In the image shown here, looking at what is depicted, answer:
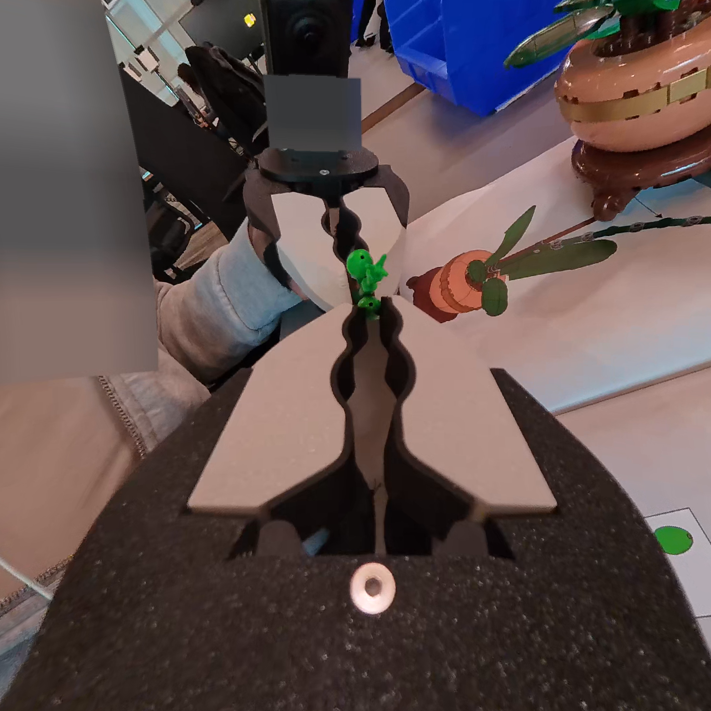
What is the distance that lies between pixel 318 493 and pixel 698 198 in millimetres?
221

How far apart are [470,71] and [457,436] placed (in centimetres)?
35.3

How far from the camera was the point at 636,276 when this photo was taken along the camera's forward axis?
158mm

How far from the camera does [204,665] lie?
0.046m

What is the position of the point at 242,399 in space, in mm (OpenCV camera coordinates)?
(-26, 10, 87)

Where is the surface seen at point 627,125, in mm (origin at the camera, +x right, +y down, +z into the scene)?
(120, -102, 148)

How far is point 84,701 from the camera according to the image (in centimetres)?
4.4

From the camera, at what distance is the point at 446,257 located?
24.8cm

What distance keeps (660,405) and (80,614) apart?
0.168 m

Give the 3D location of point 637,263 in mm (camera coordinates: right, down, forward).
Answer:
(133, -44, 161)

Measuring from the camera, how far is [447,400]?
3.33 inches

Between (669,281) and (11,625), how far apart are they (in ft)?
1.011

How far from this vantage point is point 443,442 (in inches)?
2.95

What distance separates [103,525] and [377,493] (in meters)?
0.132

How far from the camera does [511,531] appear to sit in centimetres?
6.0

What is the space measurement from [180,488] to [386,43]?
878 mm

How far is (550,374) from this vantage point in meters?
0.158

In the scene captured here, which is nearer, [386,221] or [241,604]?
[241,604]

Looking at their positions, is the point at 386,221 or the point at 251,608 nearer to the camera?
the point at 251,608

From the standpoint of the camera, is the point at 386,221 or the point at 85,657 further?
the point at 386,221

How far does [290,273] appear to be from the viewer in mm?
172
